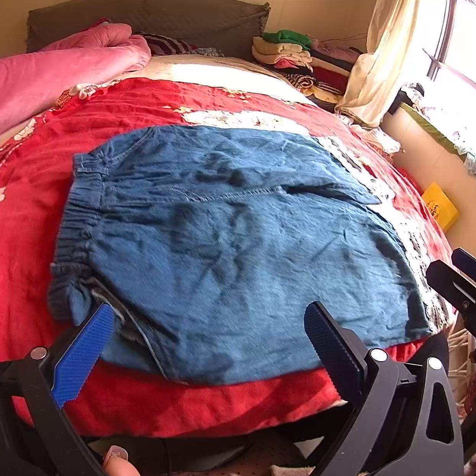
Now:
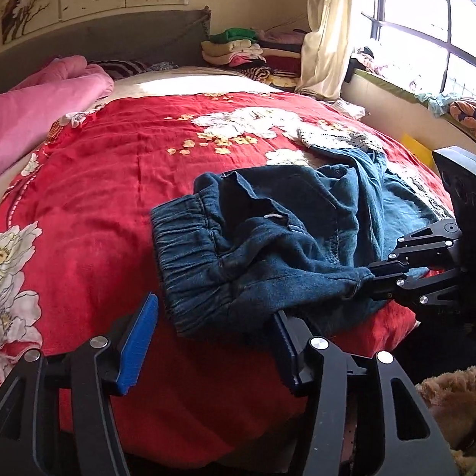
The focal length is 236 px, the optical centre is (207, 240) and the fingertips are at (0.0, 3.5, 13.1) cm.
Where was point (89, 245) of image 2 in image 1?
[25, 220]
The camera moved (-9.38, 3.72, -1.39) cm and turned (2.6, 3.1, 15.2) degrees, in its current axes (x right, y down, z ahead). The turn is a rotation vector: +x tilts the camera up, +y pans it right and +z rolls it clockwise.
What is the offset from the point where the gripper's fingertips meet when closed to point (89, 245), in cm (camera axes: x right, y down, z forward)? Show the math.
Same point in image 1: (25, 220)
Lens distortion: too large to triangulate
Depth ≈ 20.1 cm
Right of the camera ≈ -11.0 cm
Down from the camera ≈ 0.4 cm
From the fingertips = (right, down, depth) − fingertips = (-11.0, 0.4, 20.1) − (0.0, 3.5, 13.1) = (-11.0, -3.1, 7.0) cm
Would the fingertips close on that exact spot? no
